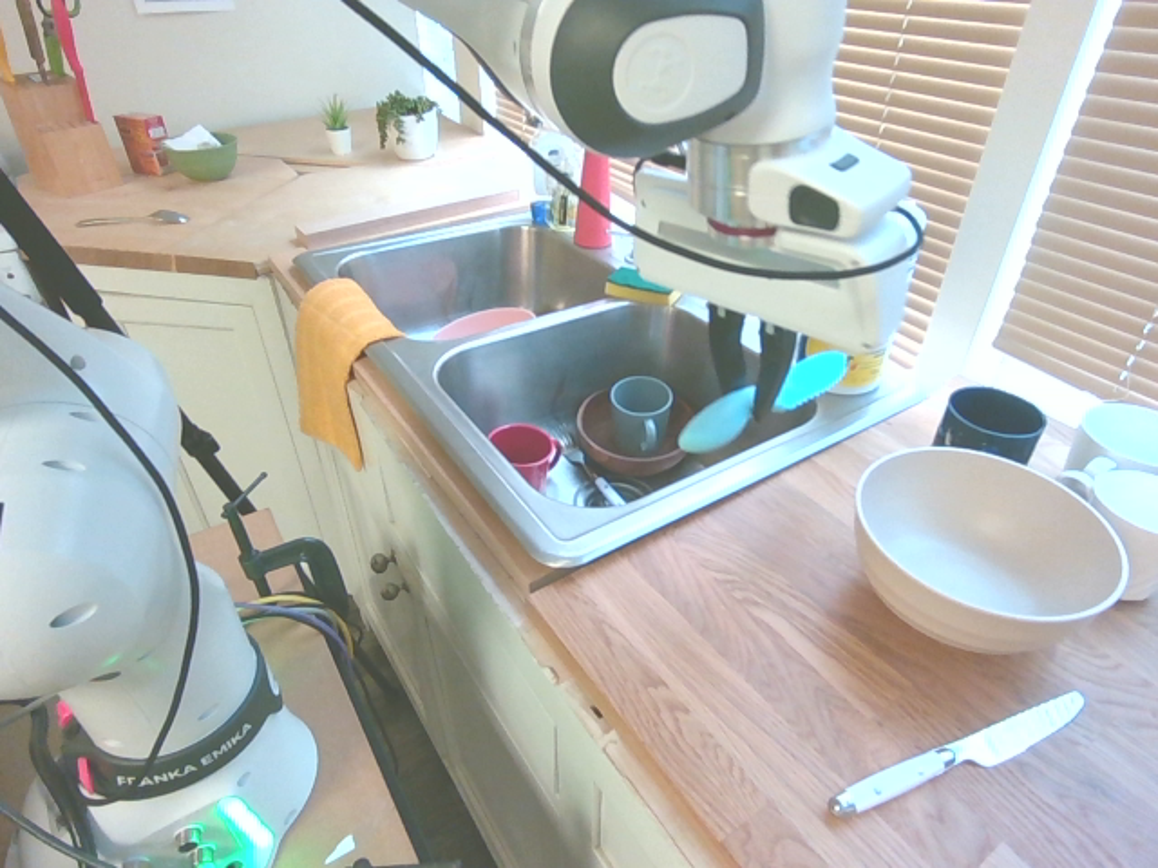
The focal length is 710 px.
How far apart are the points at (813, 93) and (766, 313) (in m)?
0.139
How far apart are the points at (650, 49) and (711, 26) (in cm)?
3.1
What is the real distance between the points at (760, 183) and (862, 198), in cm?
5.6
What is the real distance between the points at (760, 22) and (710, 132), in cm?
7.8
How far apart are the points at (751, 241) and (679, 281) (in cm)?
7.4
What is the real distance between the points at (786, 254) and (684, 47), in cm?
15.3
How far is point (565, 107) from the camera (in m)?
0.348
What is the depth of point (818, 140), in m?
0.398
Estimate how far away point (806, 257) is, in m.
0.435
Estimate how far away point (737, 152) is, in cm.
40.0
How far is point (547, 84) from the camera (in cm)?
35.2
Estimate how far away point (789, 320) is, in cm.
46.7
